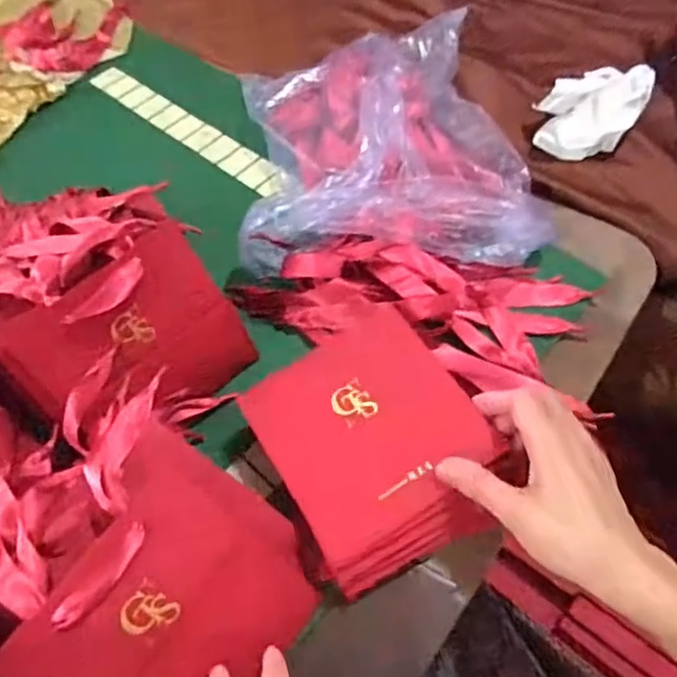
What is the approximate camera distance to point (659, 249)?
0.542m

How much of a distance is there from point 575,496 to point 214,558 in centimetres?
22.0

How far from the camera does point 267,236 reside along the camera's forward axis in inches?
20.58

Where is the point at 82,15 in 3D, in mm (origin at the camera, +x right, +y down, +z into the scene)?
(-348, -438, 801)

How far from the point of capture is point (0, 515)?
366mm

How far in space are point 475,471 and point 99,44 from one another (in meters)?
0.722

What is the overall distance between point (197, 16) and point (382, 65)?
39.9 centimetres

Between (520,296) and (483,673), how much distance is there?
29.3 cm

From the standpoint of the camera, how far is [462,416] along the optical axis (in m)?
0.420

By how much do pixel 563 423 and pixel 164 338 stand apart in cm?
29.0

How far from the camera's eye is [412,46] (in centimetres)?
66.9

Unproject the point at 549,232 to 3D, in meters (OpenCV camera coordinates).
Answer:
(0.179, -0.091, 0.510)

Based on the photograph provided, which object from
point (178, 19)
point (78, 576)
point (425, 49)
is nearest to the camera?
point (78, 576)

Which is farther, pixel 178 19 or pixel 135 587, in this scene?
pixel 178 19

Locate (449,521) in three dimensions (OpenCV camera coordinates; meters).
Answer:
(0.074, 0.122, 0.404)

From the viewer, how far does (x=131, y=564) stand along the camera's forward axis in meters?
0.357

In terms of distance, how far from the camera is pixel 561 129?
2.046 ft

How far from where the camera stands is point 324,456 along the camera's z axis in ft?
1.364

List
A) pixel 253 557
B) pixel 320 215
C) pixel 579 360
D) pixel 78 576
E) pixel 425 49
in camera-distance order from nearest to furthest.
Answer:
pixel 78 576 < pixel 253 557 < pixel 320 215 < pixel 579 360 < pixel 425 49

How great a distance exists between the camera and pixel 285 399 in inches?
17.18

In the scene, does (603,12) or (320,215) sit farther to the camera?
(603,12)

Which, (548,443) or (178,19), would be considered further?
(178,19)

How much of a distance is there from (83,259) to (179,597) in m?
0.233
